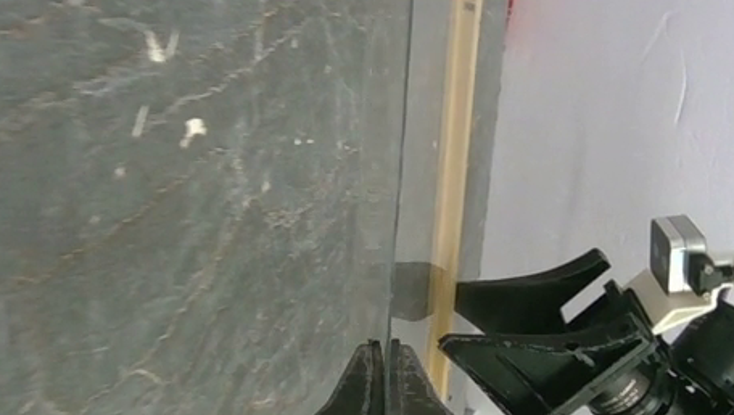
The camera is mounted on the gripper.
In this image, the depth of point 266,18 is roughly 21.6 centimetres.
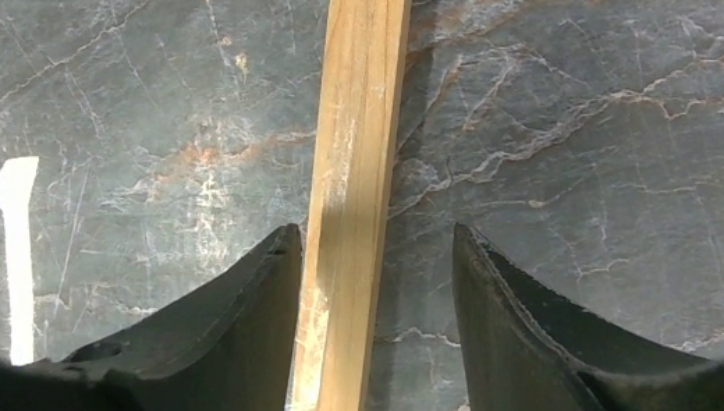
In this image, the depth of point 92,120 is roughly 17.9 centimetres.
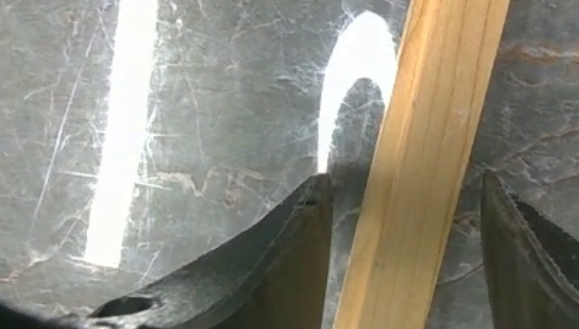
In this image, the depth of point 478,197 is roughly 15.1 centimetres.
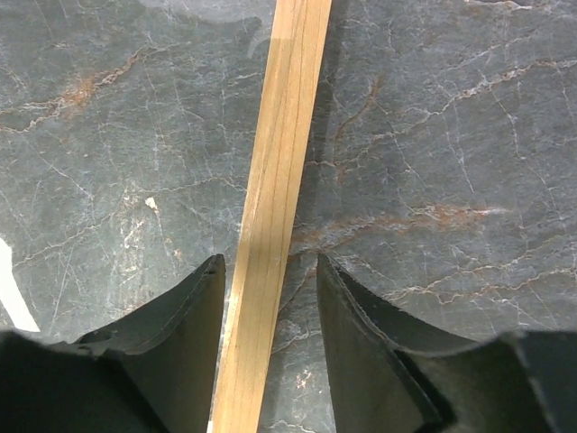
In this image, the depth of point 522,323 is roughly 16.7 centimetres.
